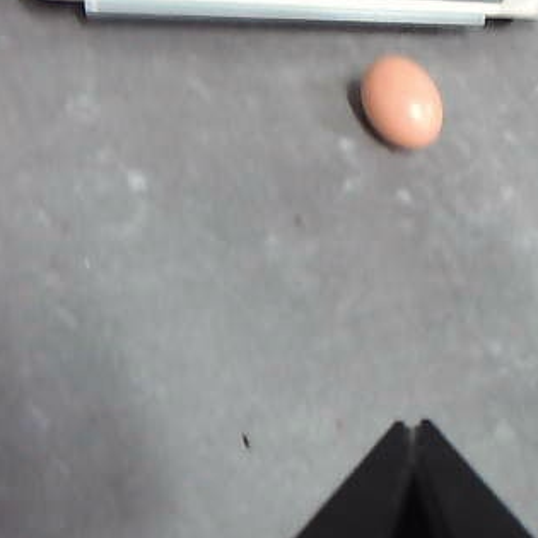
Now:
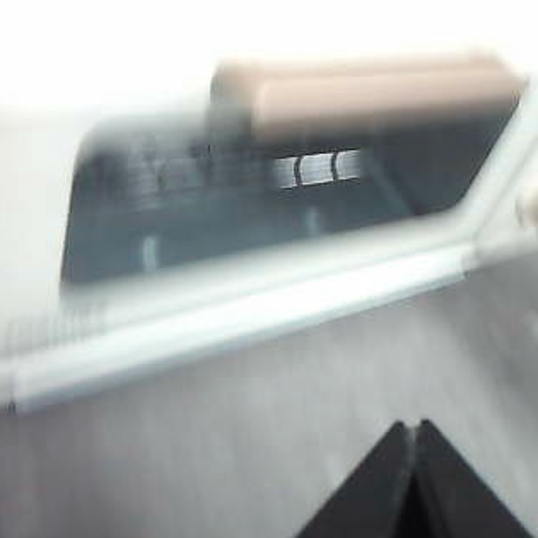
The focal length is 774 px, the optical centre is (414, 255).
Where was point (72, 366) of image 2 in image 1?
[134, 5]
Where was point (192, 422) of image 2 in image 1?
[230, 87]
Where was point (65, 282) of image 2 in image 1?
out of view
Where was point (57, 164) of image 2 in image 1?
out of view
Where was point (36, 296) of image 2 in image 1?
out of view
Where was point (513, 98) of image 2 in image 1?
out of view
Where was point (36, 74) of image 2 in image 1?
out of view
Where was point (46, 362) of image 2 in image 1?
out of view
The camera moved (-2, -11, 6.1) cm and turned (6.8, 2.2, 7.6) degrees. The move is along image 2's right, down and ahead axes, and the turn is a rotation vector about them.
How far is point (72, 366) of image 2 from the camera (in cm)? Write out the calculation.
Match in image 1: (134, 5)
Lens distortion: small
Without the rotation = (134, 5) rotated by (-6.8, -2.2, -7.6) degrees = (84, 140)
Parallax in y = 140 − 366 = -226 px
Pixels from centre = 140 − 255 = -115 px
Depth = (focal length × move down − pixels from centre × move ahead) ÷ parallax = (774 × (-11) − (-115) × 6.1) ÷ (-226) = (-8514 − (-701.5)) ÷ (-226) = -7812.5 ÷ (-226) = 34.6 cm
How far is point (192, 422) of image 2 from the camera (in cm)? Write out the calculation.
Match in image 1: (230, 87)
Lens distortion: small
Without the rotation = (230, 87) rotated by (-6.8, -2.2, -7.6) degrees = (187, 207)
Parallax in y = 207 − 422 = -215 px
Pixels from centre = 207 − 255 = -48 px
Depth = (focal length × move down − pixels from centre × move ahead) ÷ parallax = (774 × (-11) − (-48) × 6.1) ÷ (-215) = (-8514 − (-292.8)) ÷ (-215) = -8221.2 ÷ (-215) = 38.2 cm
